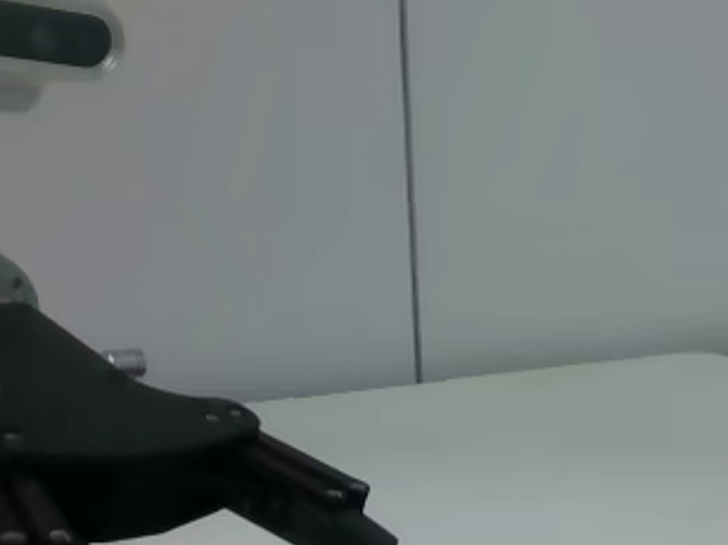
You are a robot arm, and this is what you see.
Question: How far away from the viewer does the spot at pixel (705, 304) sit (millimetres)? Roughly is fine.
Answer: 919 millimetres from the camera.

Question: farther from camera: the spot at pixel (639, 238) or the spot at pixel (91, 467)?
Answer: The spot at pixel (639, 238), it's more distant.

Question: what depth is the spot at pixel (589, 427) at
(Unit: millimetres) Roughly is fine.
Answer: Around 768 millimetres.

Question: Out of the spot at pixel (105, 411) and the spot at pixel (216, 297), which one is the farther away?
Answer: The spot at pixel (216, 297) is deeper.

